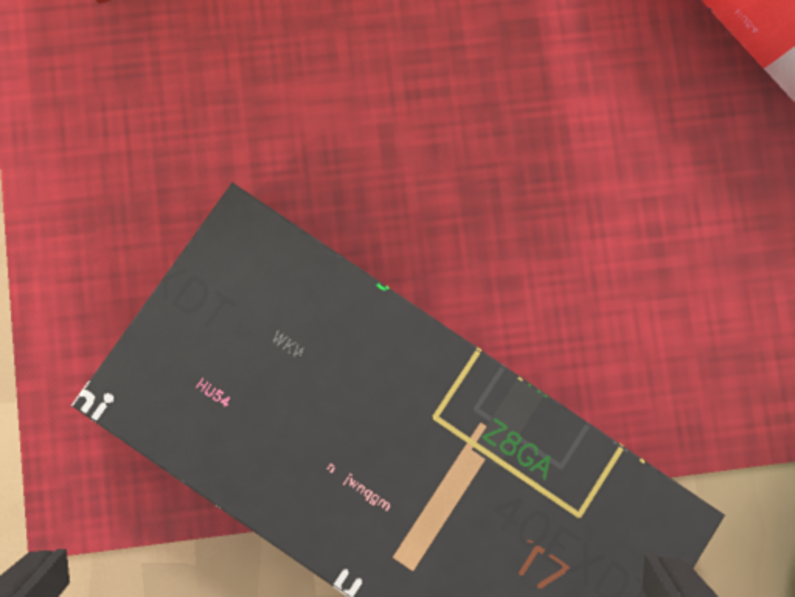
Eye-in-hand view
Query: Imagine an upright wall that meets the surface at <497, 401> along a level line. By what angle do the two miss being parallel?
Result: 90°.
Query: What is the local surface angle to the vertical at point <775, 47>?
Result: 0°.
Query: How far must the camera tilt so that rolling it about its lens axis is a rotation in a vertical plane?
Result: 85°.
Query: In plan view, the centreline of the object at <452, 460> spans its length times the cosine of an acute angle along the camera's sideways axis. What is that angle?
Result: 34°.
